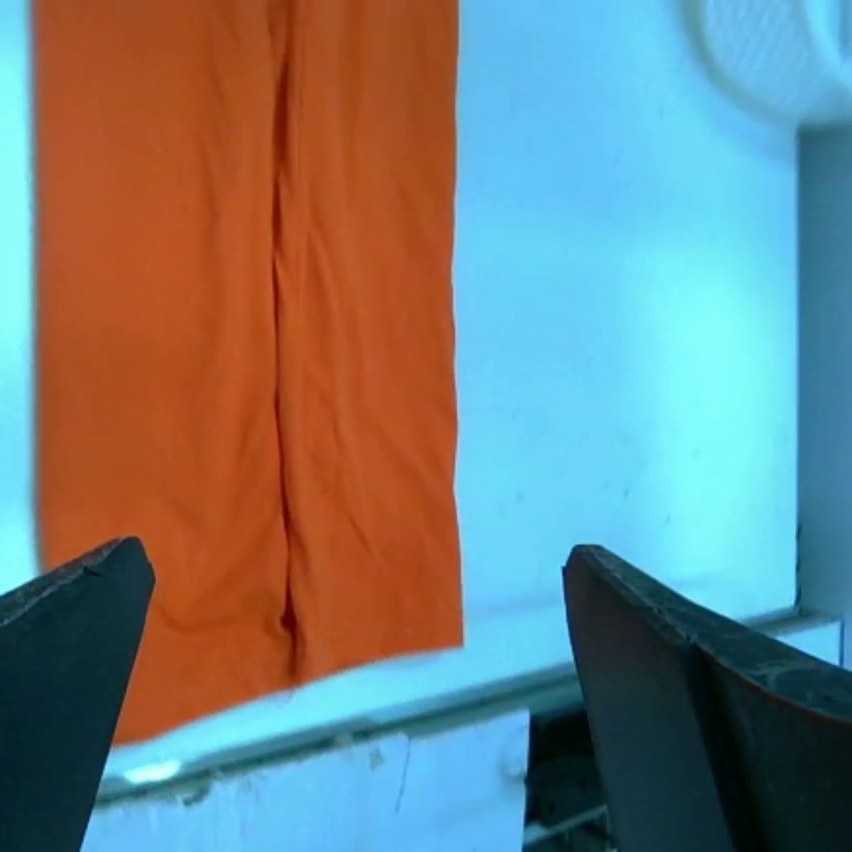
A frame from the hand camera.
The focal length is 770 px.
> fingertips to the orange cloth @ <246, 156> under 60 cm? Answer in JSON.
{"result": true}
